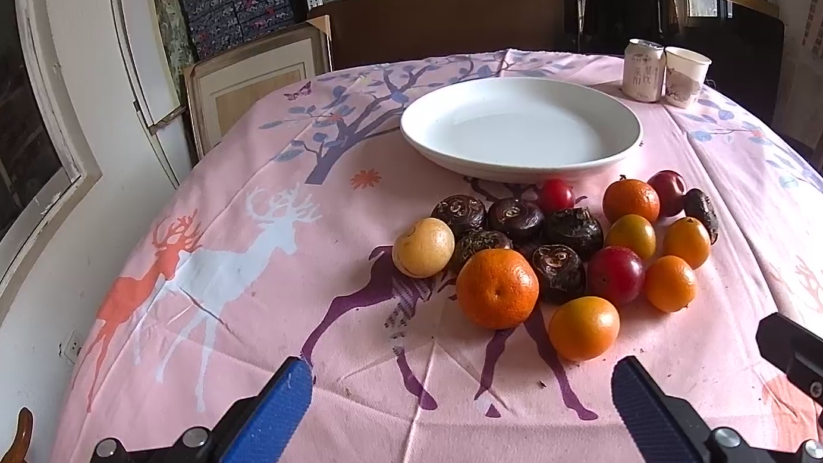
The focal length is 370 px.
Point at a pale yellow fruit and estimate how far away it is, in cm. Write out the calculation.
Location: (423, 246)
Edge pixels: (399, 271), (451, 229)
Size in the image = √((451 − 399)² + (271 − 229)²) = 67 px
Actual size ≈ 4.3 cm
Depth = focal length × actual size ÷ size in the image = 370 × 4.3 ÷ 67 = 23.7 cm
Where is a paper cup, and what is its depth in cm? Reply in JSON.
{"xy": [685, 75], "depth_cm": 40.7}
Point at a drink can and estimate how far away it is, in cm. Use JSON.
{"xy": [642, 68], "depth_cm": 43.0}
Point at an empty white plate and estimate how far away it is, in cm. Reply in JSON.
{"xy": [518, 129], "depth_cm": 39.3}
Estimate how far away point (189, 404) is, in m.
0.18
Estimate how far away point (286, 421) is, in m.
0.09
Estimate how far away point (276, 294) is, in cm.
24.8
